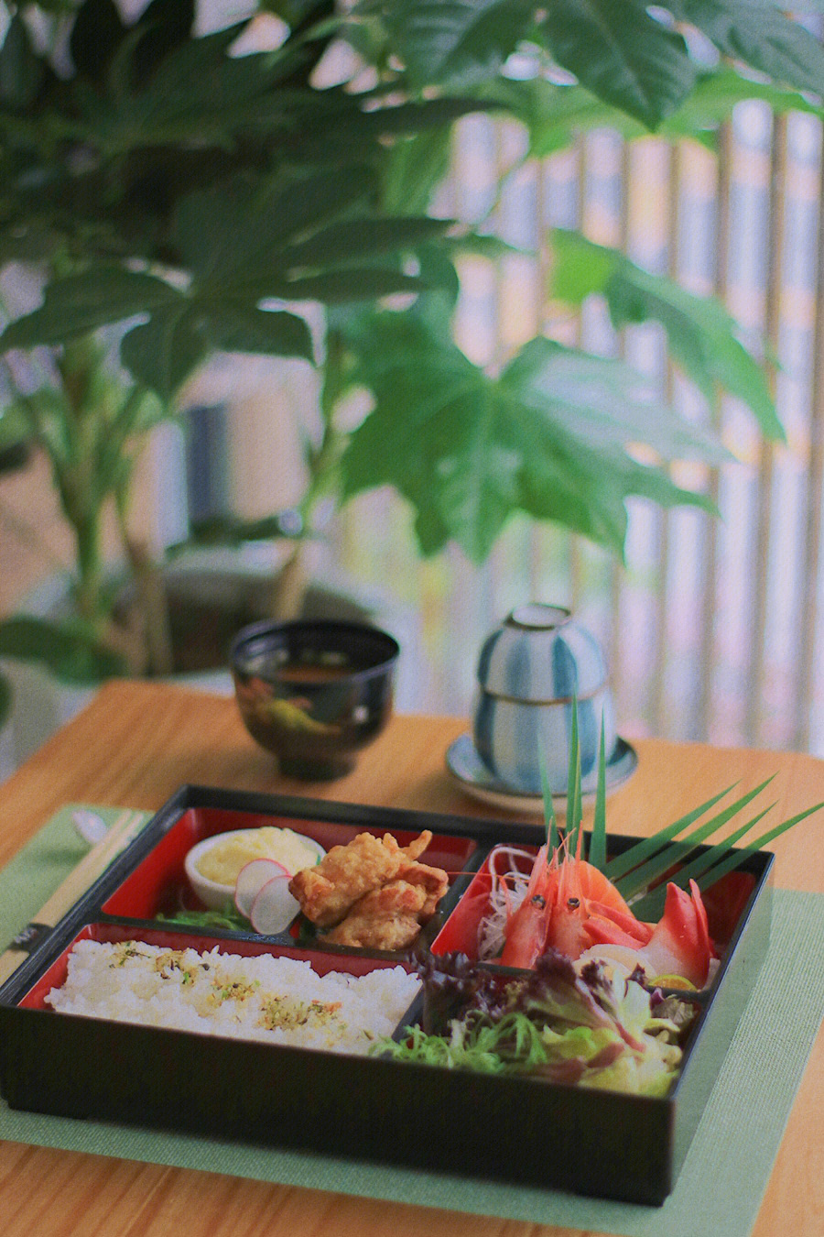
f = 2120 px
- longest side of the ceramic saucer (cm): 10.1
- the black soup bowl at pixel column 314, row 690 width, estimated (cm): 9.7
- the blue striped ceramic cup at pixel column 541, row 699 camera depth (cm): 118.4
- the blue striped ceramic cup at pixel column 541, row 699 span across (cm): 7.4
